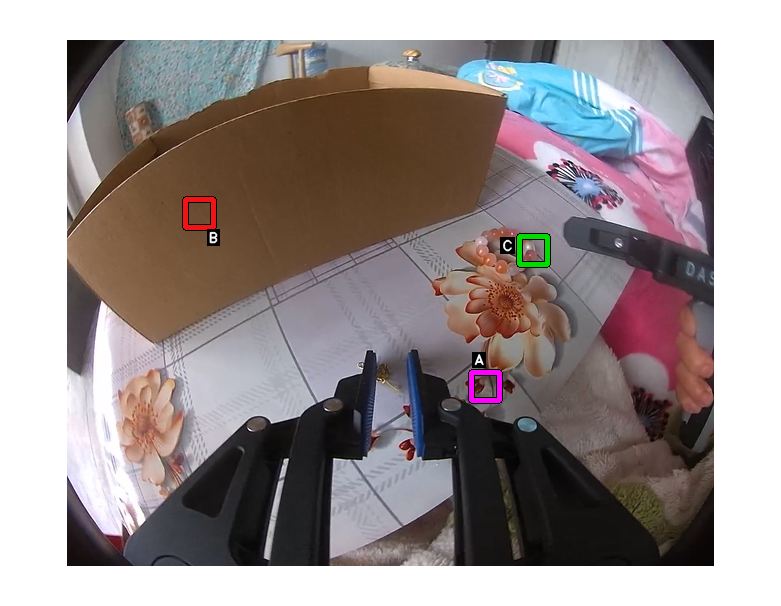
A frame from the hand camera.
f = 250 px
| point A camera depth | 13 centimeters. |
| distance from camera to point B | 9 centimeters. |
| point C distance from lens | 18 centimeters. |
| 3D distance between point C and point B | 23 centimeters. |
